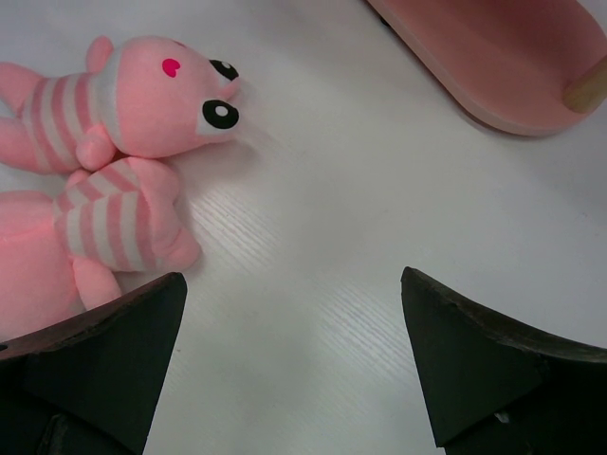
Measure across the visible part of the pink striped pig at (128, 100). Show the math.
Real size ≈ 18.0 cm
Edges: (14, 111), (235, 91)
Size in pixels = √((235 − 14)² + (111 − 91)²) = 222 px
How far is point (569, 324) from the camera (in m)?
0.335
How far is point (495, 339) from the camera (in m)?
0.077
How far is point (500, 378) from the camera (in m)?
0.074
